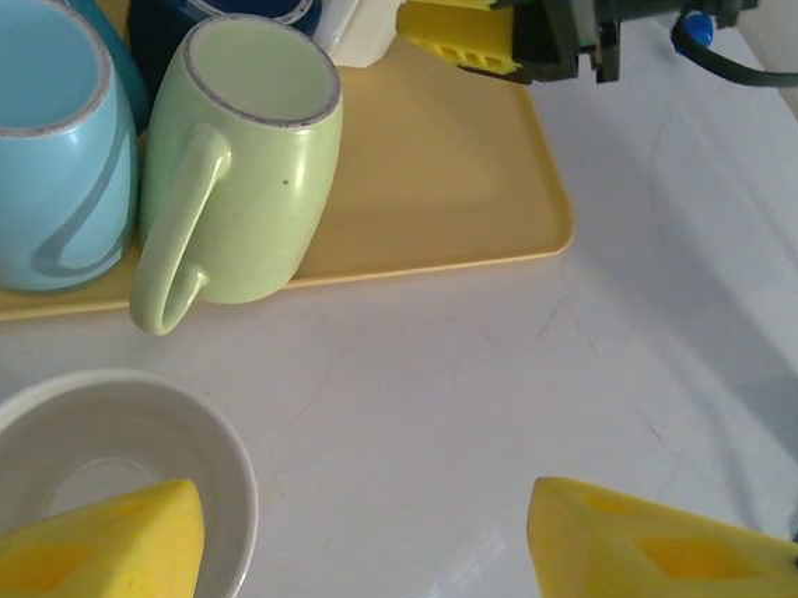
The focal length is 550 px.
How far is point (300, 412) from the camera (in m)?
0.276
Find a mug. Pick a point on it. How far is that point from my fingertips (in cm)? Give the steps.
Where the fingertips would meet: at (365, 506), depth: about 9.4 cm
Mug: at (248, 109), depth: about 18.4 cm
Forward = object depth - fingertip depth = 18.4 - 9.4 = 9.0 cm
Right of the fingertips: about -3.8 cm
Down from the fingertips: about -9.9 cm
Distance = sqrt(forward^2 + right^2 + down^2) = sqrt(9.0^2 + (-3.8)^2 + (-9.9)^2) = 13.9 cm
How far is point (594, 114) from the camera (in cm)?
44.9
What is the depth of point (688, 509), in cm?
35.7
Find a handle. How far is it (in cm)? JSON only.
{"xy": [167, 284], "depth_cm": 20.3}
